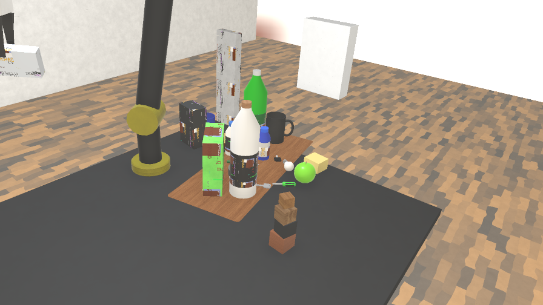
The scene depth at the block at x=285, y=229 is 1.00 m.
The vector from point x=209, y=116 to the bottle at x=264, y=144 has a length of 0.33 m.
Seen from the camera, the bottle at x=264, y=144 lies at a depth of 1.44 m.
The actual distance between point x=251, y=159 and the block at x=285, y=229 is close to 0.27 m.
From the lens, point x=313, y=248 is about 1.06 m away.
